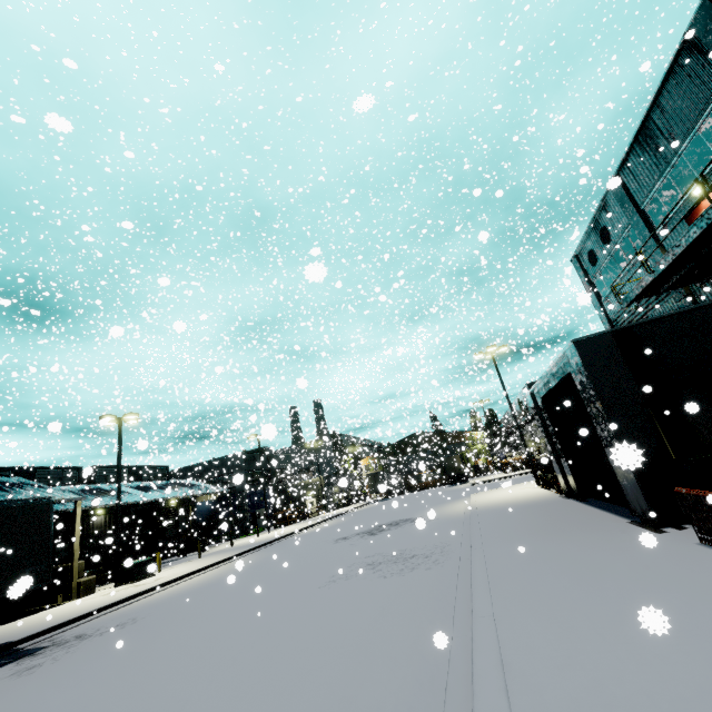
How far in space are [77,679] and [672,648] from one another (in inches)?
440

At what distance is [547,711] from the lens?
3.38m

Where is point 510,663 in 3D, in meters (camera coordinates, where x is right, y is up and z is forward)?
(1.87, -3.73, 4.31)

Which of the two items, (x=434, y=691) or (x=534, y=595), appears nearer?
(x=434, y=691)

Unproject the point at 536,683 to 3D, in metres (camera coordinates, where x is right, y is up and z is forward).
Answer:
(1.94, -3.52, 3.82)

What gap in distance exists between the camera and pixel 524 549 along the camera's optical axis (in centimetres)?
883

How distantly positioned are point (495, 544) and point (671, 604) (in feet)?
19.5

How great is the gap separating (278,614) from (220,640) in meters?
1.50

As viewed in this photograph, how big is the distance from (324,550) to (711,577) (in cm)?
1640

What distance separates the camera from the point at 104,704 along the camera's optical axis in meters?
6.34

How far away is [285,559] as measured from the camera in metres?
18.5

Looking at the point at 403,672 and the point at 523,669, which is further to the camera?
the point at 403,672

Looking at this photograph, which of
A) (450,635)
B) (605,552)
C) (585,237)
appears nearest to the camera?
(450,635)

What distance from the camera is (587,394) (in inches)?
398

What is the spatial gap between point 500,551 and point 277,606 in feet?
20.9

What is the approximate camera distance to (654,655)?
3.86 metres

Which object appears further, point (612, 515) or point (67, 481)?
point (67, 481)

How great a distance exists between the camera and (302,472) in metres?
64.2

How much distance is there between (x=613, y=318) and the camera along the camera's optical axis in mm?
24109

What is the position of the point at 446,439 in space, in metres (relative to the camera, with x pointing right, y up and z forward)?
(17.22, -15.96, 67.62)

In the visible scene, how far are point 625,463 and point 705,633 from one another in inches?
168

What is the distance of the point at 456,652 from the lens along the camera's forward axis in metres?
5.23

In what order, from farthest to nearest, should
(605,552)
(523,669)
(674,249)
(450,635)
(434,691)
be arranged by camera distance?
(674,249), (605,552), (450,635), (434,691), (523,669)
